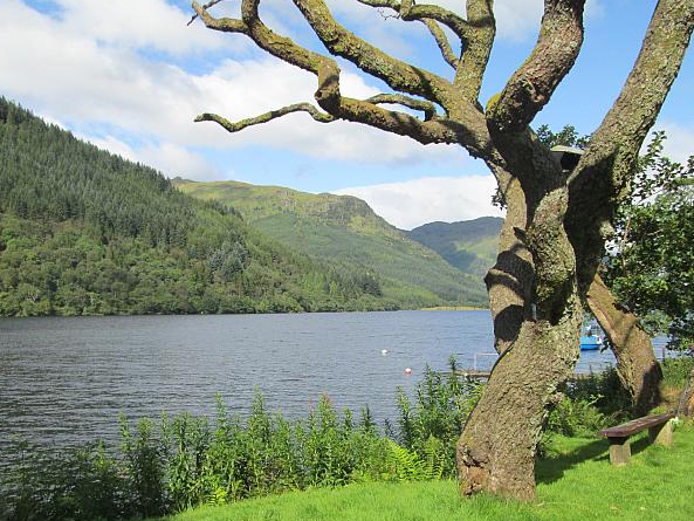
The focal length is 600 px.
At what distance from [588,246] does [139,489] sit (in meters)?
8.63

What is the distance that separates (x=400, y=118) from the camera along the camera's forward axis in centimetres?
789

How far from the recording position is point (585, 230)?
6.95m

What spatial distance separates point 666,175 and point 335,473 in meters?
12.7

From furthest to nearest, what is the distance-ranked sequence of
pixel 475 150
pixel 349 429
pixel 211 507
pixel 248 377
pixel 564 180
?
pixel 248 377
pixel 349 429
pixel 211 507
pixel 475 150
pixel 564 180

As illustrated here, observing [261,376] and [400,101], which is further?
[261,376]

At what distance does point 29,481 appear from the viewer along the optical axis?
10.4 metres

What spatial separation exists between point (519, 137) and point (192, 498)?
858cm

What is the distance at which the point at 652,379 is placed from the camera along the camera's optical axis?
1342 centimetres

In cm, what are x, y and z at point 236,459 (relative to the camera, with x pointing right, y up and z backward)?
(-210, -379, -1136)

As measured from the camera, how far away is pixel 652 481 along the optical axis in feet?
27.3

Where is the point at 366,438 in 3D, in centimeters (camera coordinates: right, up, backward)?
(39, -353, -1197)

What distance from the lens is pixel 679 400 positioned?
497 inches

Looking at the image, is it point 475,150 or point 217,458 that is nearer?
point 475,150

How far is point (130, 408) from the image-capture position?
32228mm

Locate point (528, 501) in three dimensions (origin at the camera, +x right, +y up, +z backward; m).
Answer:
(2.09, -2.78, -7.05)

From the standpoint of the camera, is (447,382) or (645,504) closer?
(645,504)

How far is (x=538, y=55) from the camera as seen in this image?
5.83 meters

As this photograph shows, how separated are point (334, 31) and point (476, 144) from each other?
2.55 m

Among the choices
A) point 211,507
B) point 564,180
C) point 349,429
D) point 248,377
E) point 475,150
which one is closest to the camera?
point 564,180

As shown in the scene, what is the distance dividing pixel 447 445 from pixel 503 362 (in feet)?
15.6

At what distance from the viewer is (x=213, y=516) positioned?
8.69 metres

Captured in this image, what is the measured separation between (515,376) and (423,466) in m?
4.51
